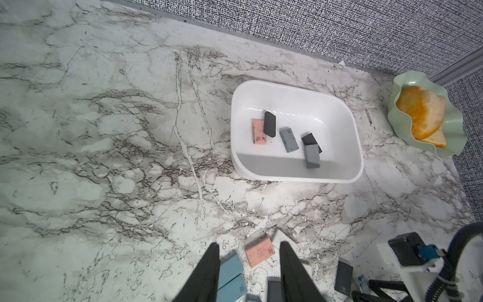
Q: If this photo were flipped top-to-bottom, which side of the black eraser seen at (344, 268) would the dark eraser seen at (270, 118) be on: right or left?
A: Left.
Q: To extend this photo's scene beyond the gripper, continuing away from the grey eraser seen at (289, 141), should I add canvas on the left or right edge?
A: Left.
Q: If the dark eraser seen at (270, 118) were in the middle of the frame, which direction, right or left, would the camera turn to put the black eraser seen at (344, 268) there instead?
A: Right.
